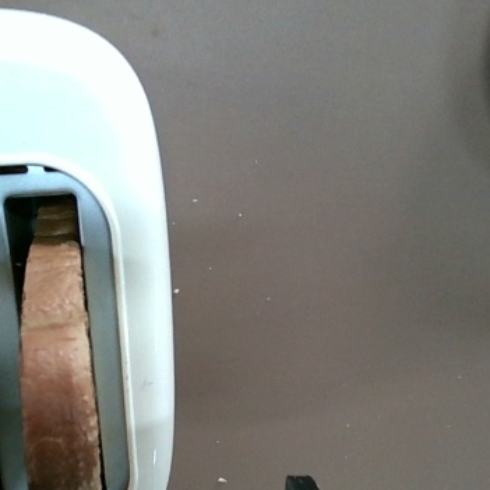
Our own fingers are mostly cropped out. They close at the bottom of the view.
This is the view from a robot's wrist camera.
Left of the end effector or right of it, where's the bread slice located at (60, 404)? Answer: Left
